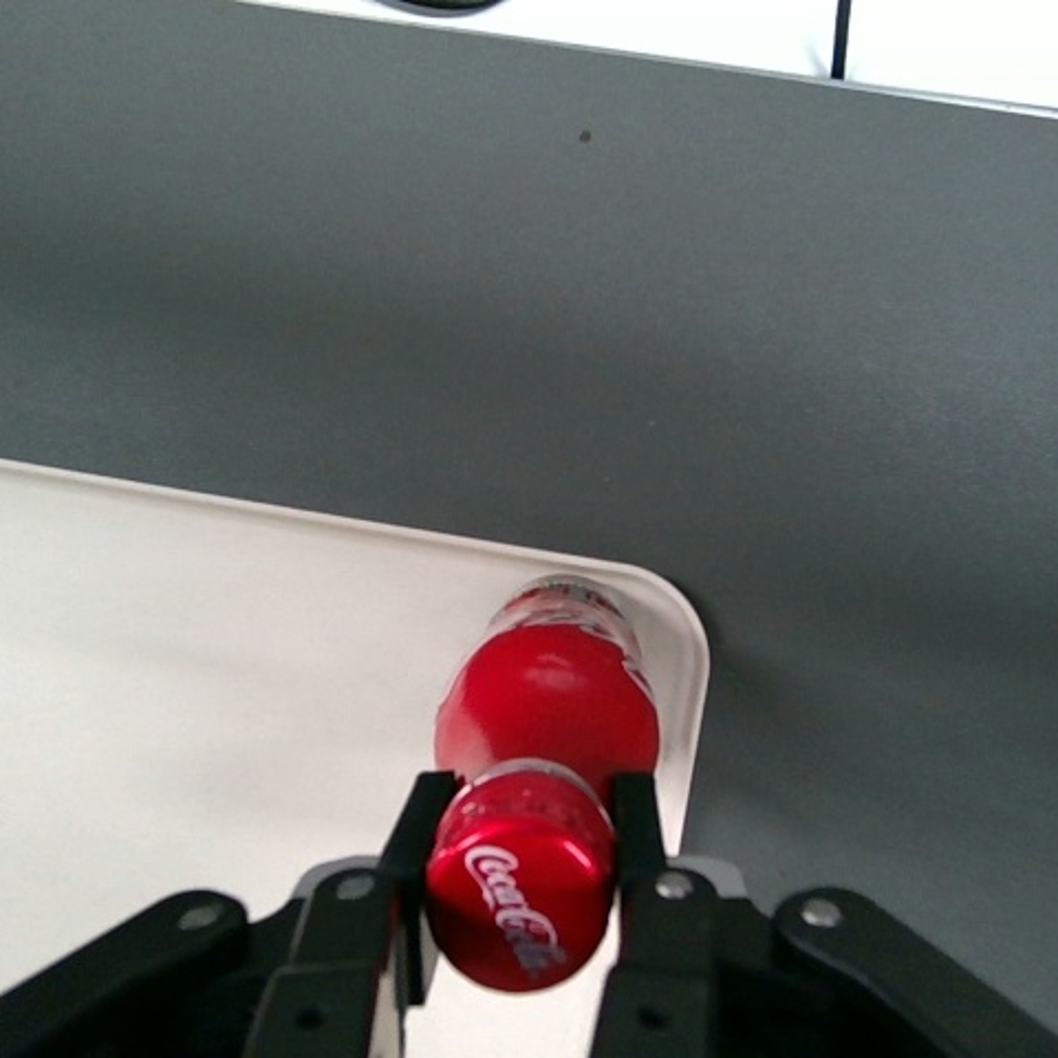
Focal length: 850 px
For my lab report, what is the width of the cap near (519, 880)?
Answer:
26 mm
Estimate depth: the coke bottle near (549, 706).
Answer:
164 mm
